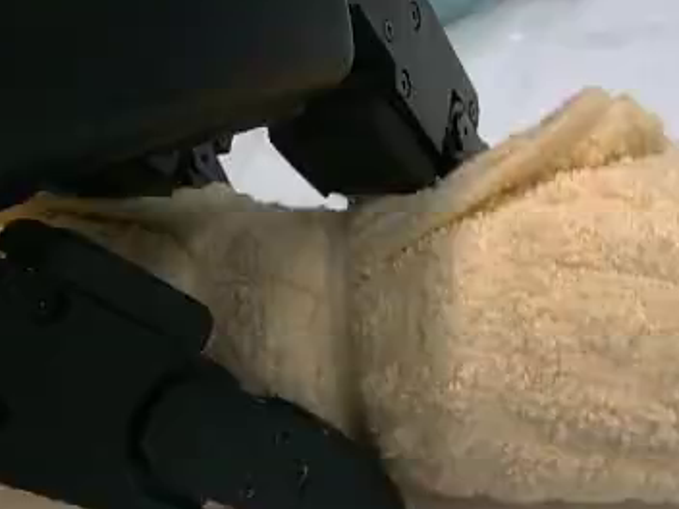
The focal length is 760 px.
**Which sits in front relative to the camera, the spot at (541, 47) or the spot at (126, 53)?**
the spot at (126, 53)

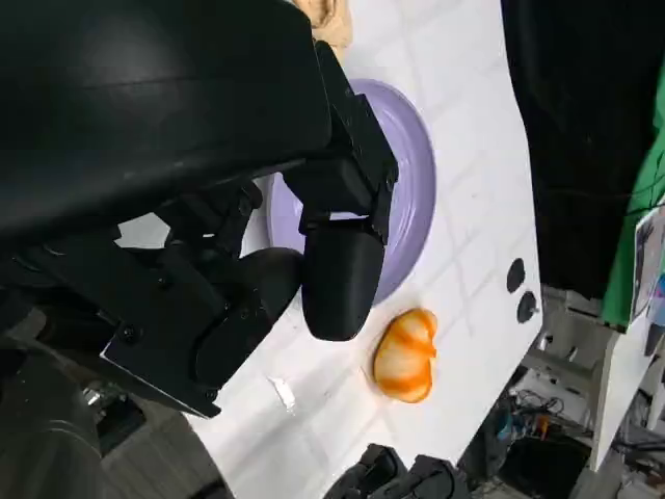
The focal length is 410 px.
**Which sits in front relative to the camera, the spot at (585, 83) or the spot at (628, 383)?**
the spot at (585, 83)

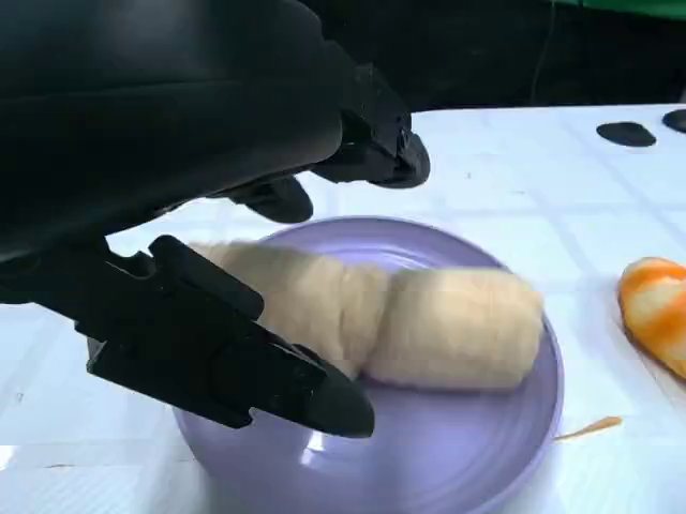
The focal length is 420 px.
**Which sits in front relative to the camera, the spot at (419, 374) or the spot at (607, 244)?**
the spot at (419, 374)

